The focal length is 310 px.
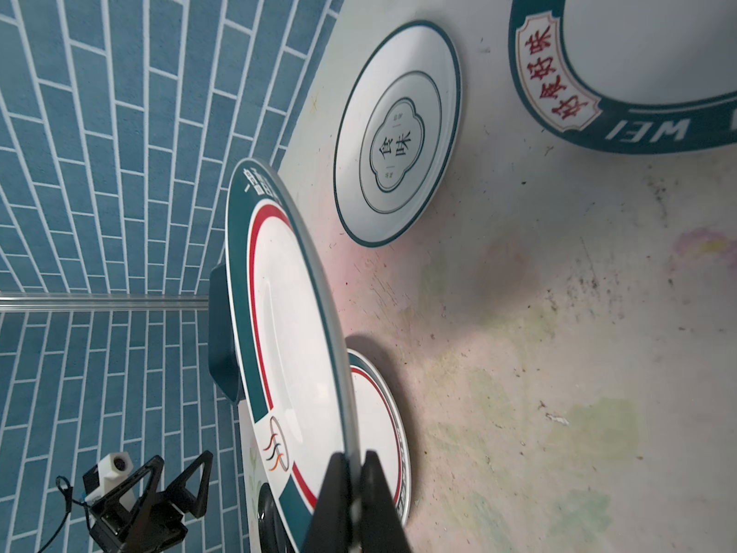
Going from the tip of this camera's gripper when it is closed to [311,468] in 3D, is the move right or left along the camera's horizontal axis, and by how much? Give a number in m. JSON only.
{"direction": "left", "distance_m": 0.023}

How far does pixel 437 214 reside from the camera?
0.267 meters

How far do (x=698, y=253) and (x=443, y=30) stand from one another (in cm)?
21.1

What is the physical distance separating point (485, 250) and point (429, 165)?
85mm

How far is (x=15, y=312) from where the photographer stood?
695mm

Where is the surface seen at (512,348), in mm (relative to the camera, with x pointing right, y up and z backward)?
(93, -44, -207)

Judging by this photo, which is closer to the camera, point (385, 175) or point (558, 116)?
point (558, 116)

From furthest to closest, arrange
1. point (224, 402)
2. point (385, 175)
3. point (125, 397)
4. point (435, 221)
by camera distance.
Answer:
point (224, 402) → point (125, 397) → point (385, 175) → point (435, 221)

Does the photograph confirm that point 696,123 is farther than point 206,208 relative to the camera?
No

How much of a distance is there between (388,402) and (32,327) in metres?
0.928

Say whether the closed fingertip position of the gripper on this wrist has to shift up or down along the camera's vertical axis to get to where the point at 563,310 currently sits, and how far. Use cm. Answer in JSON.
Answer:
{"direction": "up", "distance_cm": 3.6}

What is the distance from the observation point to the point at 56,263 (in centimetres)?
65.8

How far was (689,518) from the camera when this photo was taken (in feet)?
0.458

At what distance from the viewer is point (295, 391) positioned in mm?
180

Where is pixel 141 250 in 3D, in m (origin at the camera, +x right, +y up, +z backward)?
(-0.538, 0.055, -0.705)

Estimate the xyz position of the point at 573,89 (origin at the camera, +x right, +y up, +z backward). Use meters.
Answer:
(0.110, 0.094, -0.179)

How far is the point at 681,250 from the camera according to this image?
149 mm

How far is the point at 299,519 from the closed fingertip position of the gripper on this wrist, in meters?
0.098

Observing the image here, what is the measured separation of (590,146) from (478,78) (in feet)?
0.373

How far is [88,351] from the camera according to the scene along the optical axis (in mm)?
732

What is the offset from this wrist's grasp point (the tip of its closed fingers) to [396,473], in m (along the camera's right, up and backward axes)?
(0.032, -0.117, -0.194)

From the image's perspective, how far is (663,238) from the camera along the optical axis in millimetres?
154

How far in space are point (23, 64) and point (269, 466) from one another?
556 millimetres

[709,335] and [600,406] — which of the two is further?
[600,406]

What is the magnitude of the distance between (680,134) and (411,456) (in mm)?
262

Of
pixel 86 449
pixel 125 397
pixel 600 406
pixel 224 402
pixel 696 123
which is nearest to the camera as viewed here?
pixel 696 123

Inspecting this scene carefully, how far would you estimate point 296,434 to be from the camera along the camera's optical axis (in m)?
0.176
